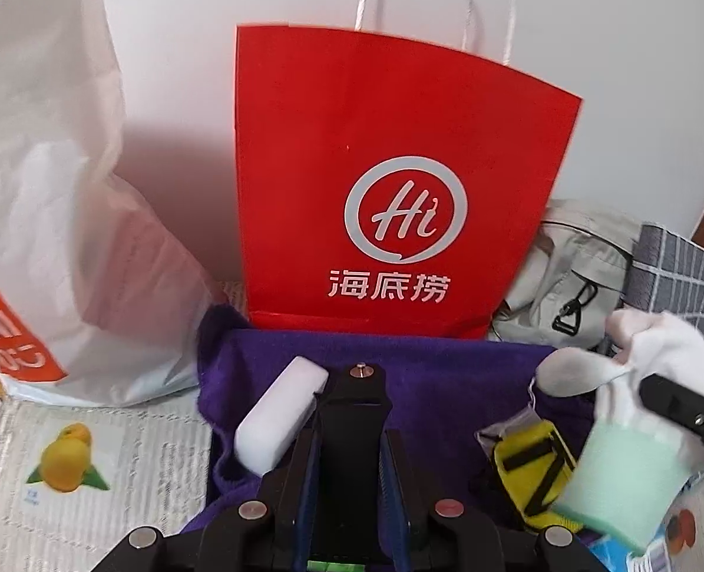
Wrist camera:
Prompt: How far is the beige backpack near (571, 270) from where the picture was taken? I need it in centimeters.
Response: It's about 31.4 centimeters away.

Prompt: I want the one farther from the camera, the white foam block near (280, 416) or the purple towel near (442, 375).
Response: The purple towel, it's more distant.

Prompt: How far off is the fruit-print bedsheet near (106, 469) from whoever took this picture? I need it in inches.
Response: That's 8.3 inches.

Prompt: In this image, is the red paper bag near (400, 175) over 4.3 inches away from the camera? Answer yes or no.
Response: yes

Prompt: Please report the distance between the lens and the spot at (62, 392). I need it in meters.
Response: Close to 0.203 meters.

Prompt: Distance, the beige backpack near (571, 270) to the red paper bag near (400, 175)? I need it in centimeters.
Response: Estimated: 21.2 centimeters.

